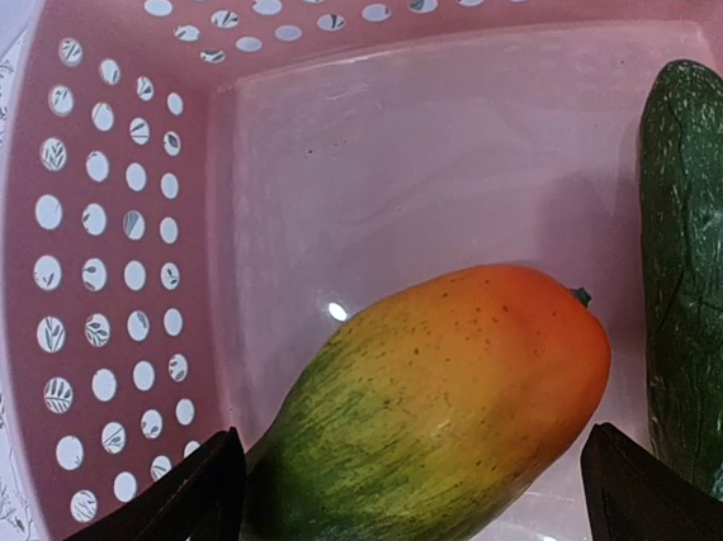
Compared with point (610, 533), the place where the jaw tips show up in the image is higher.
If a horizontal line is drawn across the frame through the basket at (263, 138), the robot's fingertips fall below it.
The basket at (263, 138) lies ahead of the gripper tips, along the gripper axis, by 8 cm.
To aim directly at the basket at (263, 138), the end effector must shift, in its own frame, up.
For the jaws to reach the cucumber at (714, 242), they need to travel 7 cm right, 5 cm up and 1 cm forward.
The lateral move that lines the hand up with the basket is 5 cm left.
